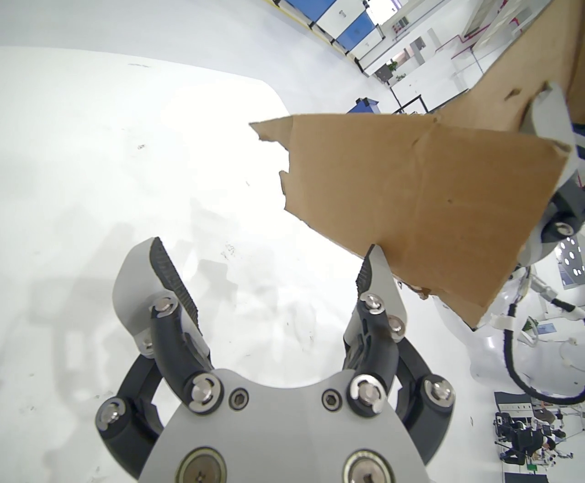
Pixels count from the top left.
Nearer to camera: the spot at column 477, row 217, or the spot at column 298, row 375?
A: the spot at column 477, row 217
B: the spot at column 298, row 375
-> A
Estimate depth: the spot at column 490, row 437.
A: 583.4 centimetres
B: 248.6 centimetres
C: 380.9 centimetres
D: 162.3 centimetres
-> C
Need depth of the spot at column 213, row 206 from the camera.
A: 43.4 centimetres
B: 30.5 centimetres
-> B
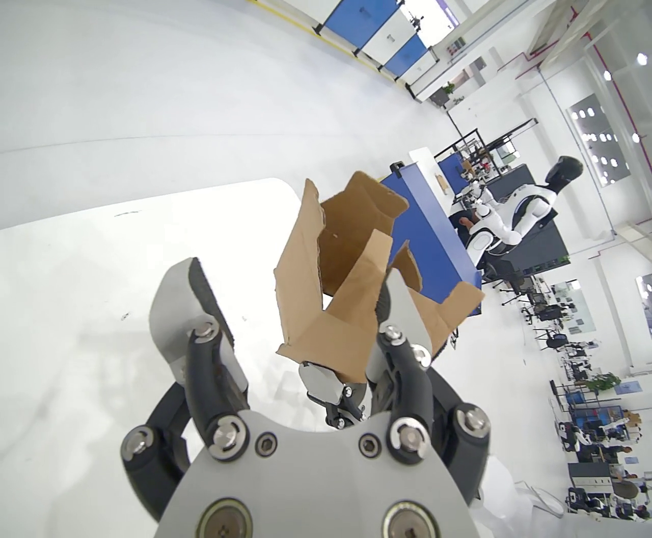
Nearer to camera: the spot at column 158, row 105, or the spot at column 305, row 414?
A: the spot at column 305, row 414
B: the spot at column 158, row 105
-> A
Estimate depth: the spot at column 97, row 521.
A: 20.7 centimetres
B: 4.9 centimetres
C: 7.9 centimetres
D: 12.8 centimetres
-> A
Need depth of the spot at column 256, row 248 from the camera.
A: 127.3 centimetres
B: 46.4 centimetres
C: 76.8 centimetres
-> B
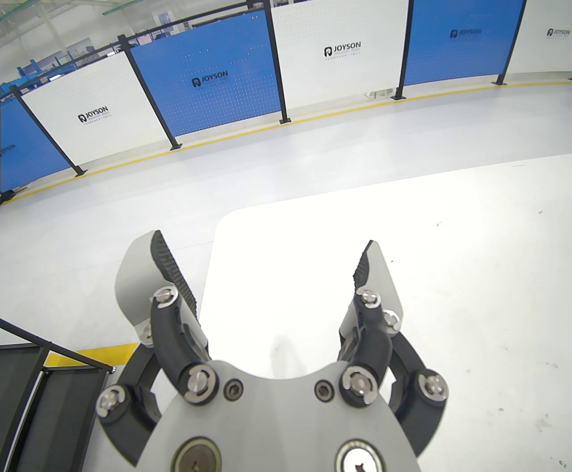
Nearer to camera: the spot at column 294, row 221, or the spot at column 213, row 122?
A: the spot at column 294, row 221
B: the spot at column 213, row 122
-> A
Estimate depth: the spot at column 324, row 269.
A: 49.6 centimetres
B: 78.5 centimetres
C: 124.1 centimetres
D: 31.4 centimetres
-> D
Need depth of the spot at column 174, row 196 from the camera.
A: 384.1 centimetres
B: 91.1 centimetres
C: 44.4 centimetres
D: 187.1 centimetres
-> D
